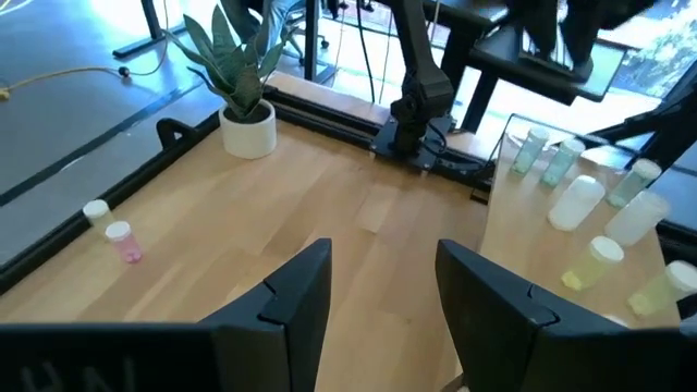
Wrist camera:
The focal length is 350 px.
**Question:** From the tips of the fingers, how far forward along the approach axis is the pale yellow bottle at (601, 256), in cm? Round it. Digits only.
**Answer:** 18

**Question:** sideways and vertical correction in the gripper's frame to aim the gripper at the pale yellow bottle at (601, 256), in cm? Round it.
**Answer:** right: 21, then down: 10

